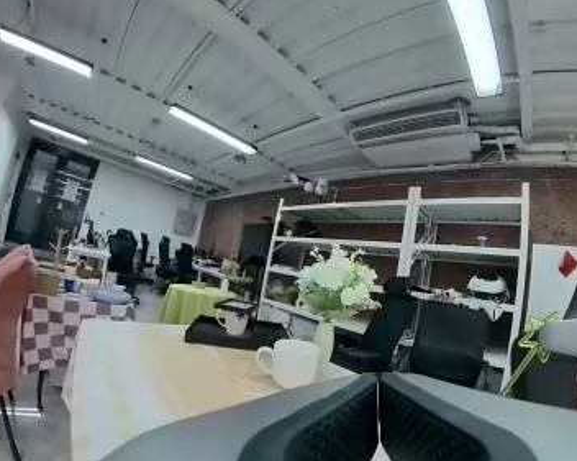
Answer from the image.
cup position in the image: (x=289, y=361)
depth to pixel (x=172, y=100): 3.35m
camera depth of pixel (x=494, y=286): 1.40m
